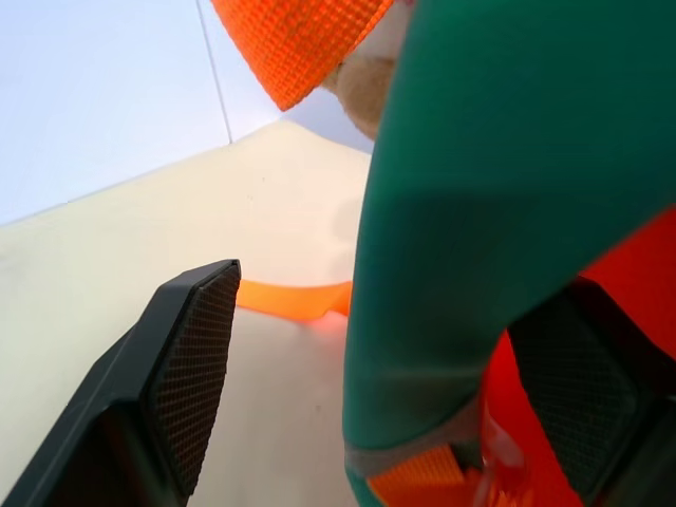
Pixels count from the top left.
Please determine whether pixel column 548, row 377 is closer to the camera than pixel column 379, row 467. True or false? true
How far from pixel column 210, row 281 is pixel column 449, row 409? In centimeters, please. Round it. around 6 cm
Pixel column 210, row 281 or pixel column 670, row 411, which one's closer? pixel column 670, row 411
For the log: distance between pixel column 548, row 377 and pixel column 379, row 467? In centimeters, please. Round it. around 5 cm
Depth reading at pixel column 345, row 427? In centimeters, please. Round it. around 10 cm
